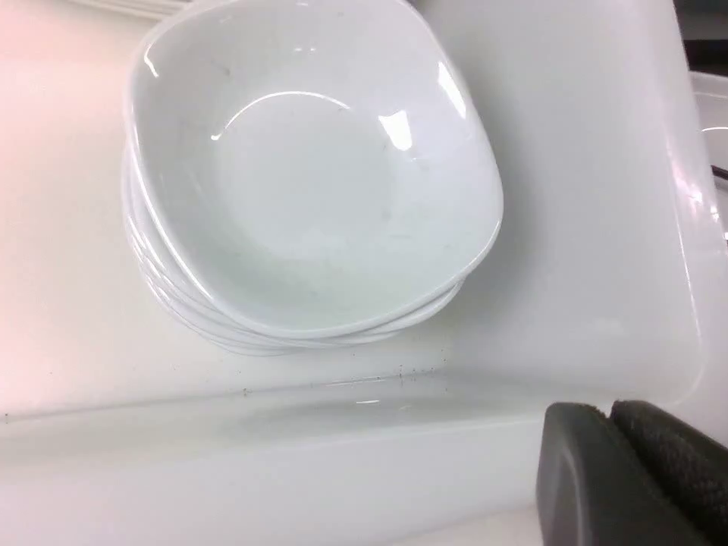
Prompt: how much farther is the point at (604,103) compared to the point at (135,183)
(Unit: cm) Just the number.
Response: 3.8

Prompt: how much farther is the point at (272,190) compared to the point at (369,518)
(Unit: cm) Just the number.
Response: 6.2

Prompt: how much farther is the point at (349,388) compared to the point at (697,425)
(Unit: cm) Just the number.
Response: 10.9

Prompt: Length of the straight line joining the point at (272,190) and the point at (604,103)? (Unit: cm) Just the number.
Response: 12.1

Prompt: In the actual world, the point at (349,388) is how far from the point at (697,425)? (Unit: cm) Just the number.
Response: 15.2

Prompt: Has the point at (469,394) got more than 10 cm of space between it and the camera? Write 1 for yes and 0 for no.
Response: 1

